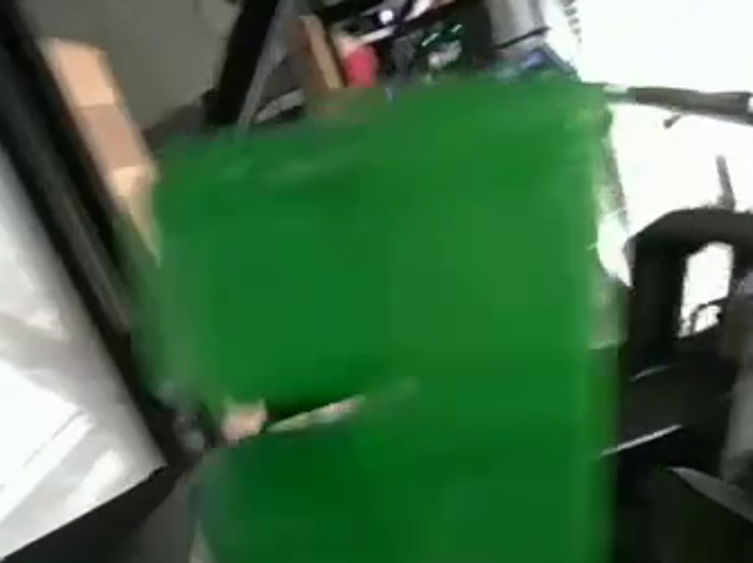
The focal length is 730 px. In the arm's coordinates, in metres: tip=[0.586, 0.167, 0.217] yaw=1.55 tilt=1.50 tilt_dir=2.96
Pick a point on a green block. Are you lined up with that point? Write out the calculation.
Green block: pixel (393, 408)
Where the gripper would land if it went straight down: left of the image
Error right in the image ≈ -0.027 m (measured in the arm's xy plane; from this camera angle, the point appears right of the landing spot)
Error up in the image ≈ -0.015 m
Image right, in the arm's axes = (cos(yaw), sin(yaw)) = (cos(1.55), sin(1.55)) = (0.021, 1.000)
Image up, in the arm's axes = (-sin(yaw), cos(yaw)) = (-1.000, 0.021)
Move = error right · image right + error up · image up = -0.027 · (0.021, 1.000) + (-0.015) · (-1.000, 0.021) = (0.014, -0.027) m
Target = tip + move = (0.586, 0.167) + (0.014, -0.027) = (0.600, 0.140) m
Distance to move = √(0.014² + (-0.027)²) = 0.030 m
Lined up (within 0.02 m)? 0.030 ≥ 0.02, so no
